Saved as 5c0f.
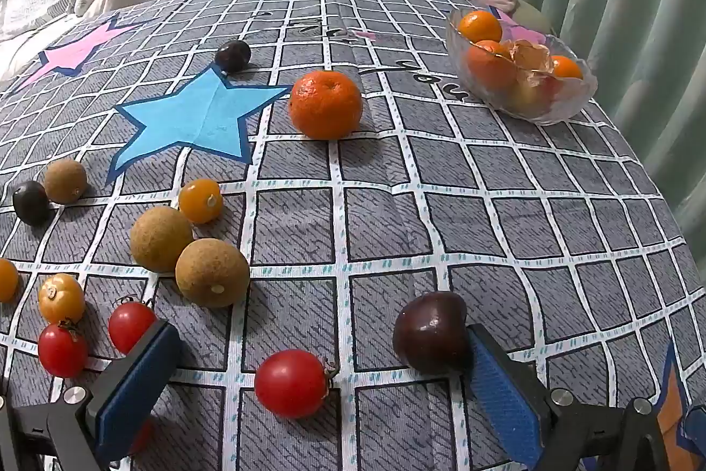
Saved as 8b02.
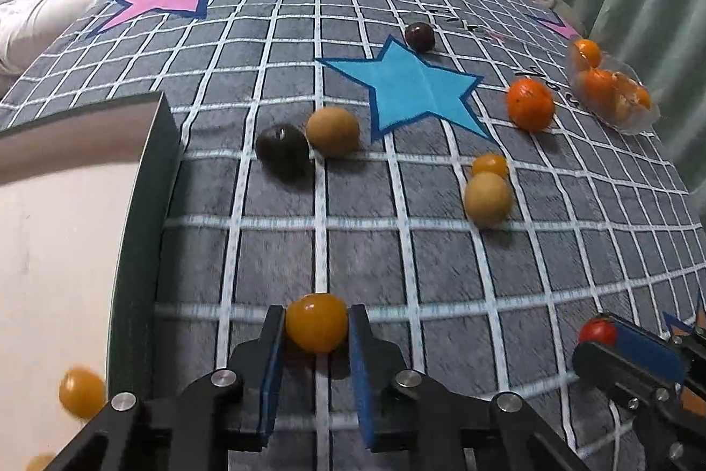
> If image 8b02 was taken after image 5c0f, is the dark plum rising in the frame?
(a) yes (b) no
a
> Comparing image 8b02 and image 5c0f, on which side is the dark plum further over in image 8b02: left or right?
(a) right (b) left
b
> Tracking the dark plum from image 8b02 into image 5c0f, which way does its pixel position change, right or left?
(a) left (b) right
b
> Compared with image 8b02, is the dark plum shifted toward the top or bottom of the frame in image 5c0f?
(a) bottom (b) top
a
